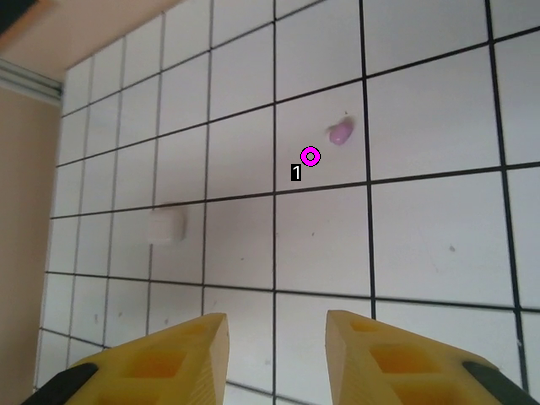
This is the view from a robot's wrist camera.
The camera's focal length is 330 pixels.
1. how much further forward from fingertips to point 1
25.1 centimeters
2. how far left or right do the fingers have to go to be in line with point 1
right: 3.8 centimeters
